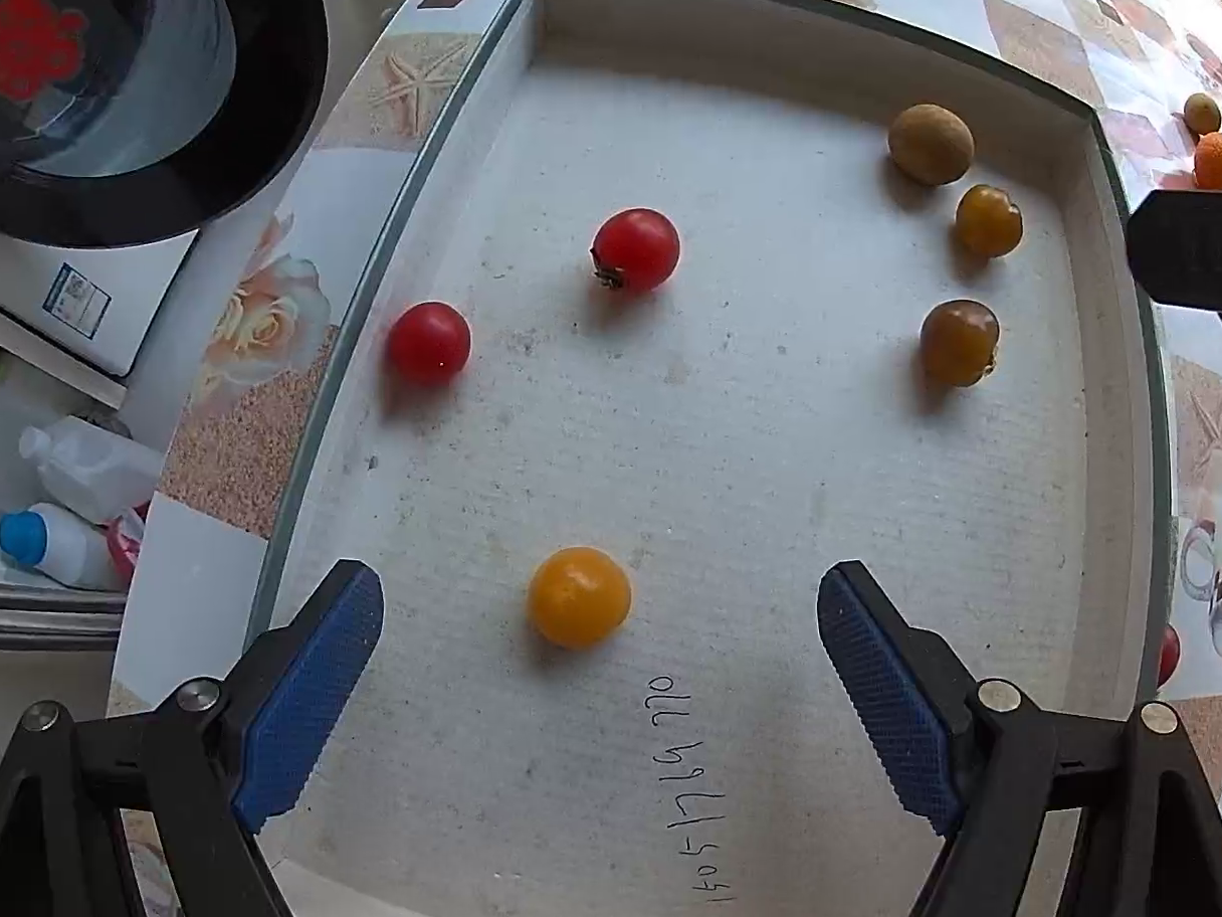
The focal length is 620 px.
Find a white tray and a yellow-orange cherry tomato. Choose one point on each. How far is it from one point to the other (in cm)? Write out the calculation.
White tray: at (484, 843), depth ≈ 11.9 cm
Yellow-orange cherry tomato: at (580, 597), depth ≈ 12.2 cm
Offset across the image ≈ 7.0 cm
Depth offset = 12.2 - 11.9 = 0.3 cm
Straight-line distance = √(offset across the image² + depth offset²) = √(7.0² + 0.3²) = 7.0 cm
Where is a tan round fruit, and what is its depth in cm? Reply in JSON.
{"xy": [932, 144], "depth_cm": 16.0}
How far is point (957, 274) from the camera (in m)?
0.166
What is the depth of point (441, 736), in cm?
12.8
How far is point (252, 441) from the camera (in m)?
0.156
